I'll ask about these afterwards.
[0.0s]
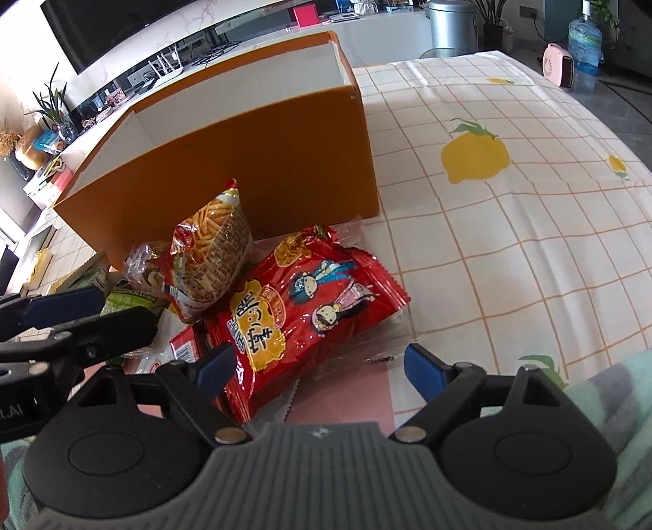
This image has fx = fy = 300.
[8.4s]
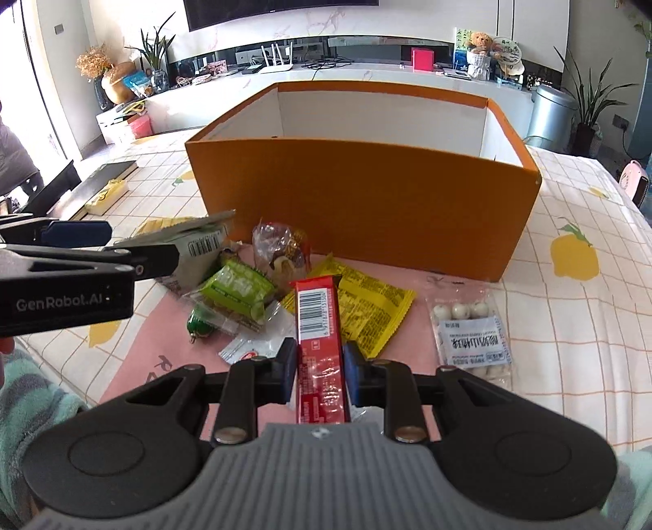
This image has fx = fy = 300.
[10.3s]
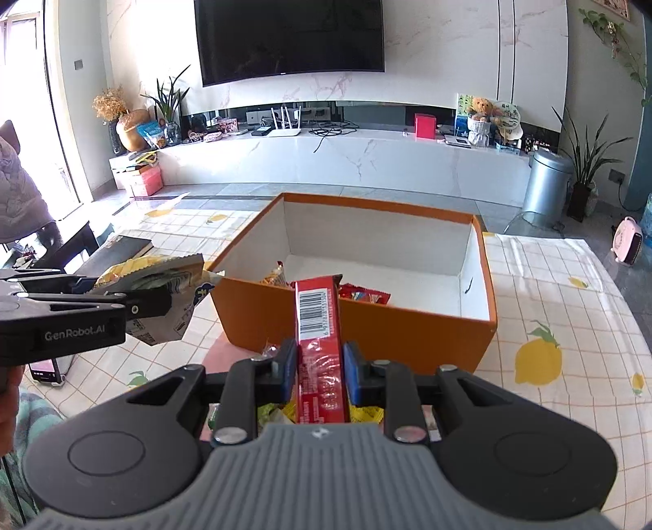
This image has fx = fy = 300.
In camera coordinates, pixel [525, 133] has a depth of 1448 millimeters.
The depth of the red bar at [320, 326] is 152 millimeters.
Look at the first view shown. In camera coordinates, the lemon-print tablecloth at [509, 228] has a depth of 208 millimeters.
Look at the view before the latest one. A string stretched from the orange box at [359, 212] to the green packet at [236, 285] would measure 110 millimeters.
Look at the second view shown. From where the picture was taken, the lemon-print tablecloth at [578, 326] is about 205 millimeters away.
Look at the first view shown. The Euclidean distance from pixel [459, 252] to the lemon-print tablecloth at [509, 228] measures 50 millimeters.
